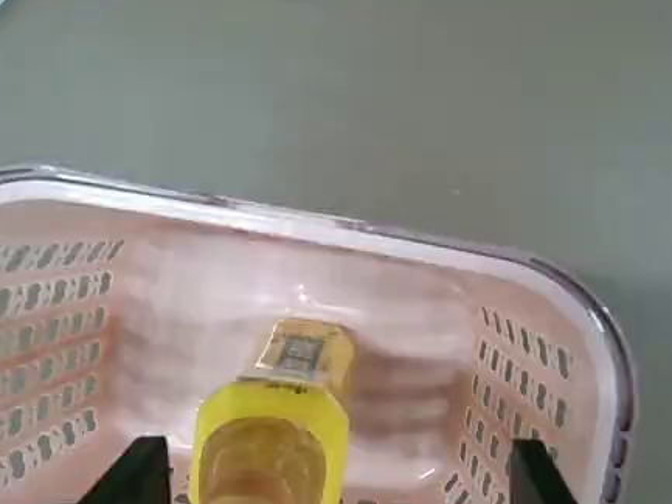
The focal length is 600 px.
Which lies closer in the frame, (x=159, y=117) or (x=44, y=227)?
(x=44, y=227)

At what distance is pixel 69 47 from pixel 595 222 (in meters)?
0.366

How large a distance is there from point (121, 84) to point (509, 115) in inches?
10.06

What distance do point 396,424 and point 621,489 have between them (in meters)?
0.187

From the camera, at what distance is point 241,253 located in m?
0.398

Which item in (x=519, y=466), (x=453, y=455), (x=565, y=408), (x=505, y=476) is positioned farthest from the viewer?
(x=453, y=455)

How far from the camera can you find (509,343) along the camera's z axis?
0.330m

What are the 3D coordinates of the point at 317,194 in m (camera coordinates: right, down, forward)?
(-0.012, -0.038, 0.401)

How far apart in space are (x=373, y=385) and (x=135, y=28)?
28.1cm

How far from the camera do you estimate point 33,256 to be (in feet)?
0.978

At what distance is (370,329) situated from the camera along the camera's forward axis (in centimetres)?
39.9

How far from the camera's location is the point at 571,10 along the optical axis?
387mm

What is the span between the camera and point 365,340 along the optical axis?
40.0cm

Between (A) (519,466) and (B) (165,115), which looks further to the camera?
(B) (165,115)

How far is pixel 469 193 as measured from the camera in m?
0.397

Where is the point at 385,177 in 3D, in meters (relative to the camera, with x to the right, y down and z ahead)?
(0.033, -0.049, 0.399)

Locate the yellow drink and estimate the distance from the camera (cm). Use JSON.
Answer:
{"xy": [263, 456], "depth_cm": 21.1}

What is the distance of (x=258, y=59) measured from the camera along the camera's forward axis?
15.64 inches
